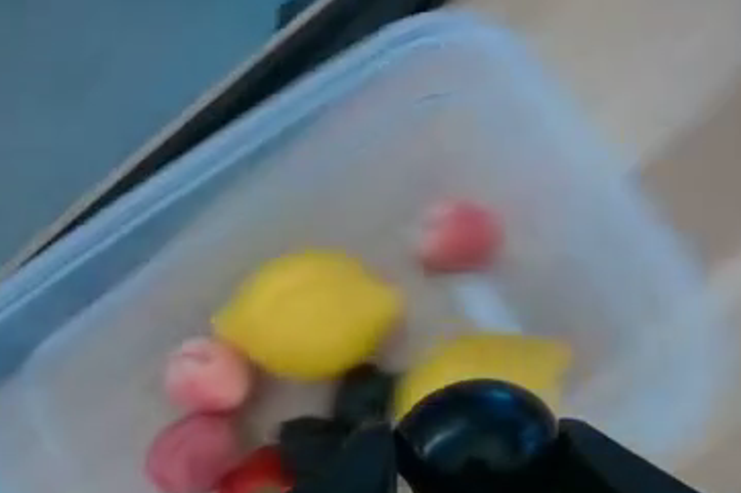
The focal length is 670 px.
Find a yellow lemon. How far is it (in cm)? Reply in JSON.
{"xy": [310, 318], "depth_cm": 21.6}
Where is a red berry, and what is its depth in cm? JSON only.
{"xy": [459, 246], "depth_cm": 24.4}
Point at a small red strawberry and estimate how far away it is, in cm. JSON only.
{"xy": [254, 485], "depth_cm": 21.9}
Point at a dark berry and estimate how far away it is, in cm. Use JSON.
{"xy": [363, 395], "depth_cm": 22.4}
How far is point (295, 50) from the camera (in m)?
0.271
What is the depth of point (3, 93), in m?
1.133
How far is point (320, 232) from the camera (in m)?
0.262
